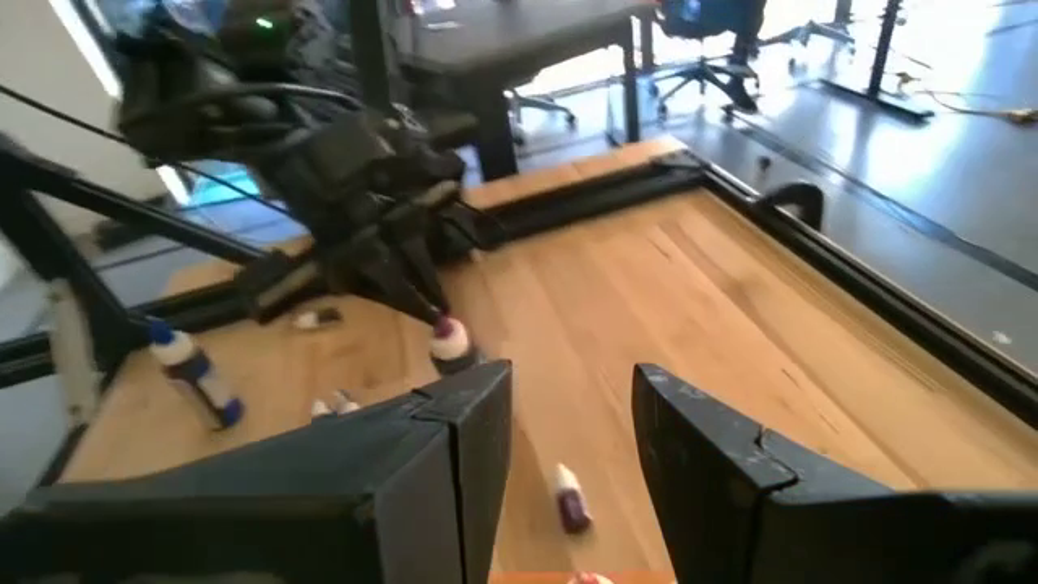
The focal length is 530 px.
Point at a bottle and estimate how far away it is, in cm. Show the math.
Location: (185, 362)
Opposite edges: (148, 321), (234, 423)
Size in the image = sqrt((234 - 148)^2 + (423 - 321)^2) = 133 px
Real size ≈ 11.5 cm
Depth = focal length * real size / size in the image = 530 * 11.5 / 133 = 45.8 cm
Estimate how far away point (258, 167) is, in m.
0.340
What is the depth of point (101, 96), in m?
2.903
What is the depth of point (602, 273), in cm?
57.3
